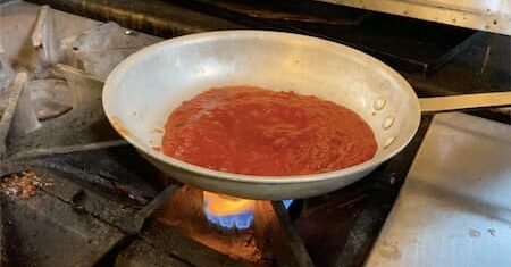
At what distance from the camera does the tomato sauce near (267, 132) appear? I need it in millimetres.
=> Approx. 638 mm.
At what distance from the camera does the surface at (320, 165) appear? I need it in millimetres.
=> Approx. 602 mm.
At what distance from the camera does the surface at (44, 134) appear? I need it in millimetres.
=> Approx. 719 mm.
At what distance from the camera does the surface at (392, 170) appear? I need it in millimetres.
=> Approx. 687 mm.
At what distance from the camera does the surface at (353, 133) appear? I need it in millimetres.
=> Approx. 647 mm.
